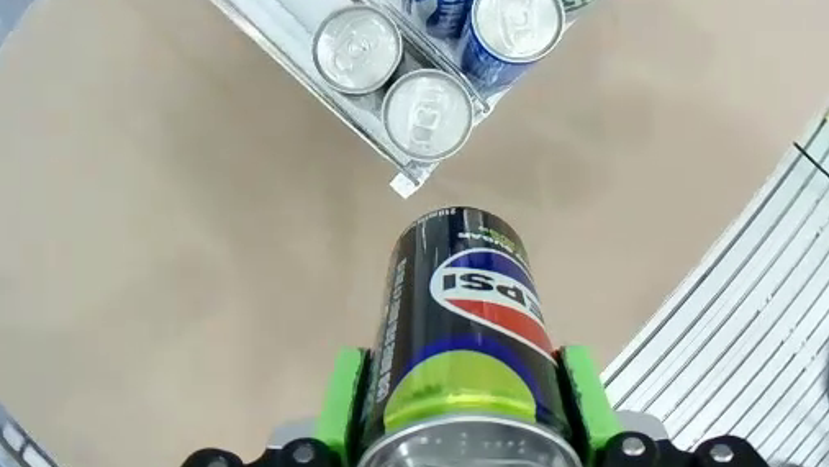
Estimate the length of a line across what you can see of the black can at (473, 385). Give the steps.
True size ≈ 4.1 cm
Endpoints: (369, 385), (557, 385)
Size in the image = 557 - 369 = 188 px
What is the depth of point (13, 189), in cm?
42.2
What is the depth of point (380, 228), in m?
0.454
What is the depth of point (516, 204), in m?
0.462
